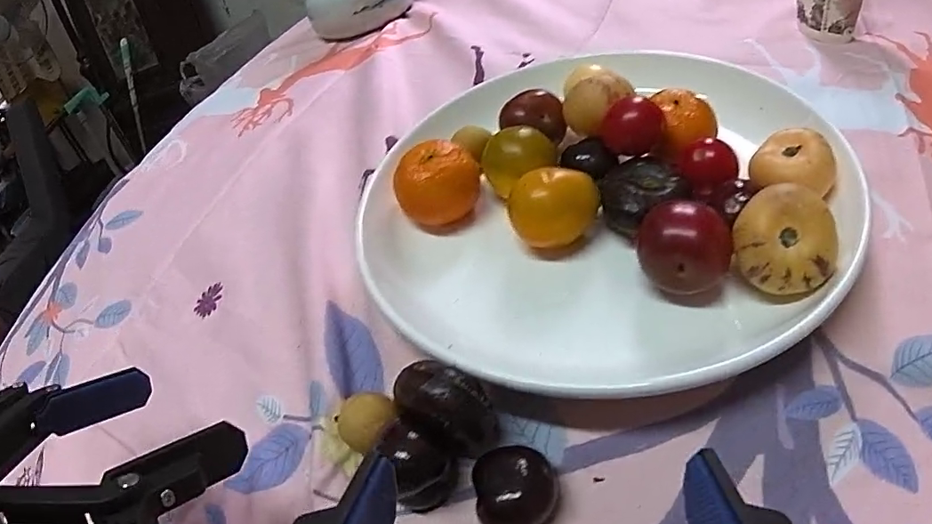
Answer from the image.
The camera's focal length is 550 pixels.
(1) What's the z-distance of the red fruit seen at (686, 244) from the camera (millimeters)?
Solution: The camera is 213 mm from the red fruit seen at (686, 244).
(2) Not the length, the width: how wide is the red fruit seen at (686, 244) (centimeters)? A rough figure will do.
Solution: That'd be about 4 cm.
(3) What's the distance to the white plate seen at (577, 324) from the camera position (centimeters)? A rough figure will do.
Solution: 24 cm, roughly.
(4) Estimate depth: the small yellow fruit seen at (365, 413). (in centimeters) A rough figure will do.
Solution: Maybe 21 cm.
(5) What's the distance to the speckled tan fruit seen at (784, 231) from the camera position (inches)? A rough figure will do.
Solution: Close to 8 in.
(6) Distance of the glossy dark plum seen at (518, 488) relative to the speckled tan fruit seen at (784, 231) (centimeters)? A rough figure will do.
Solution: Roughly 14 cm in a straight line.
